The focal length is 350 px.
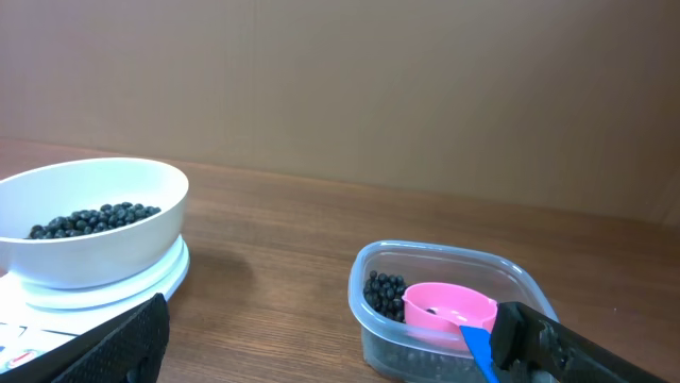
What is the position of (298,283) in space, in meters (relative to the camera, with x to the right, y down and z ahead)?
(-0.042, 0.102, 0.380)

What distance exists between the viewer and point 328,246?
0.449 metres

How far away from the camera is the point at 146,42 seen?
1.896 ft

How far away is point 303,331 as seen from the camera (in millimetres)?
320

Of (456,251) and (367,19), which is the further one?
(367,19)

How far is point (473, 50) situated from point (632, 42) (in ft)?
0.737

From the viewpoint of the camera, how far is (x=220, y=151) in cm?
64.7

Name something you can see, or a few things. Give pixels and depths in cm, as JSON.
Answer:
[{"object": "bowl", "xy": [97, 239], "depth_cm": 25.5}]

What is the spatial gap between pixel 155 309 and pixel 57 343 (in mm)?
255

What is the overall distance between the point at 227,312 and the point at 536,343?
0.306m

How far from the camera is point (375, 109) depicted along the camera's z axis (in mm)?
581

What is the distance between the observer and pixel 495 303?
28.4 centimetres

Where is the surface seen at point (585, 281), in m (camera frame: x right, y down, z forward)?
(0.315, 0.114, 0.431)

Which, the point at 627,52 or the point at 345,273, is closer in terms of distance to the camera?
the point at 345,273

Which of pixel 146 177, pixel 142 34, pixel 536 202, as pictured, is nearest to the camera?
pixel 146 177

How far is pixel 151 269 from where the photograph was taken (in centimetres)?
31.7

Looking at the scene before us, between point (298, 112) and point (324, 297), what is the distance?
1.138ft

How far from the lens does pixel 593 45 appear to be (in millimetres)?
506
